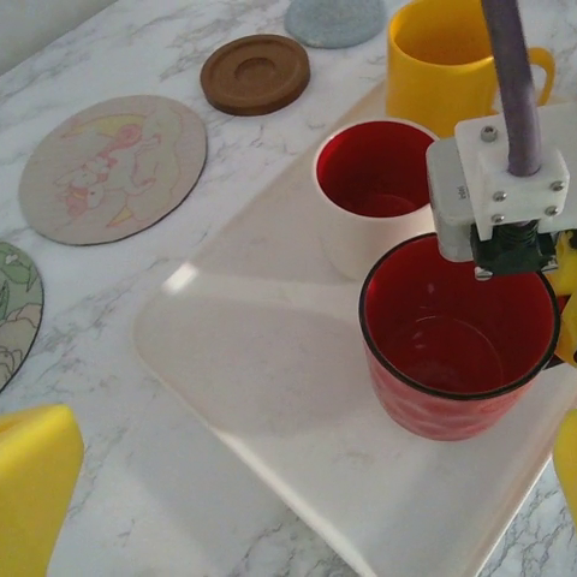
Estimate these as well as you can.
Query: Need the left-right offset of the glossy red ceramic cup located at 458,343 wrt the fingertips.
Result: right 8.6 cm
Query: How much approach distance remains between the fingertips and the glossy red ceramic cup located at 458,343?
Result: about 16.6 cm
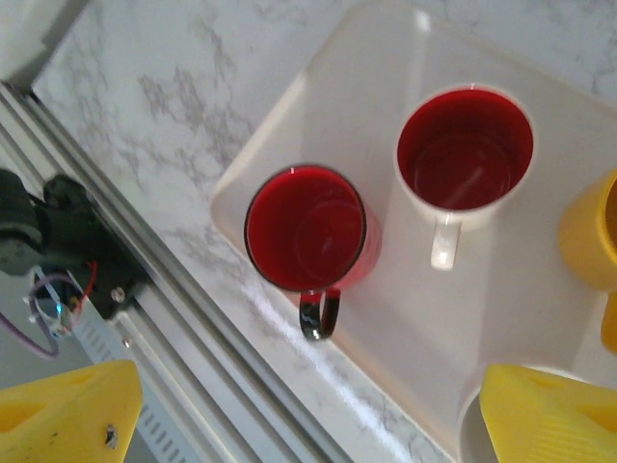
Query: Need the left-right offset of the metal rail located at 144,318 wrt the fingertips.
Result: left 17.8 cm
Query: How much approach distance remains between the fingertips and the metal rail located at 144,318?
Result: about 25.7 cm
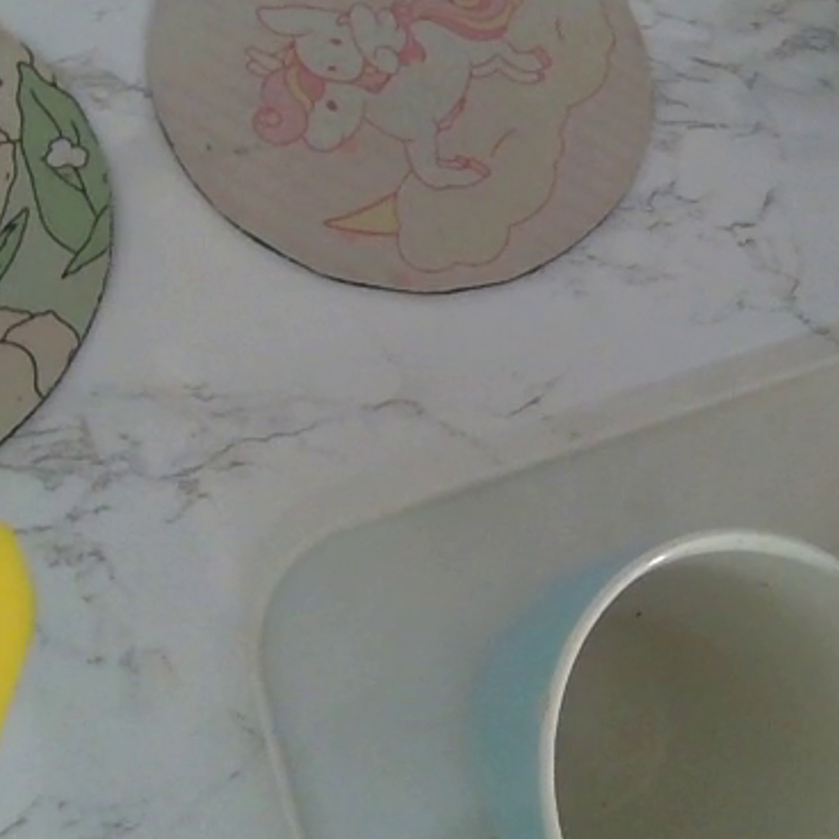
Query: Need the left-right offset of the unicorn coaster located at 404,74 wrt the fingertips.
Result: left 2.8 cm
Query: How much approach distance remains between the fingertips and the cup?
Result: about 7.6 cm
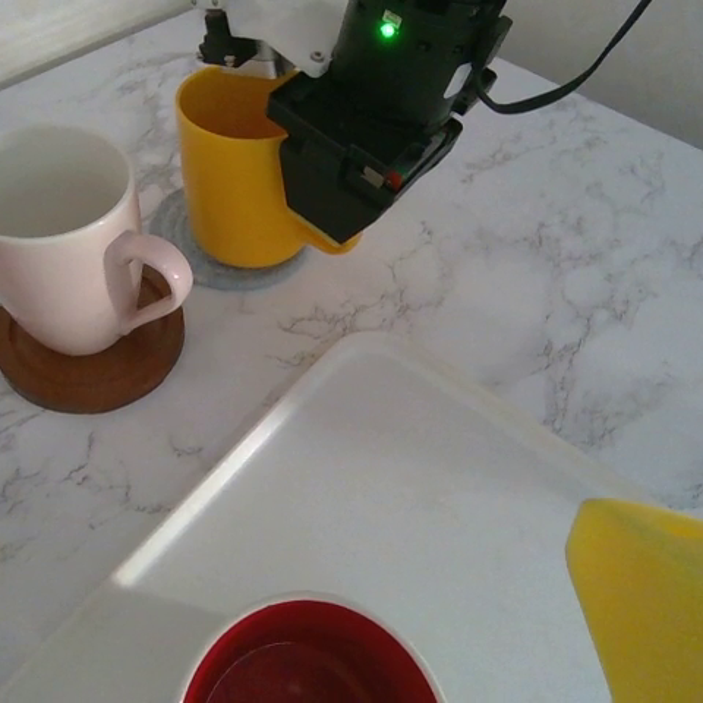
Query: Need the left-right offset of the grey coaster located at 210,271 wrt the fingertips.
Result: left 4.7 cm
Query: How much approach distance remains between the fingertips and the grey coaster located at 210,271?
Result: about 27.8 cm
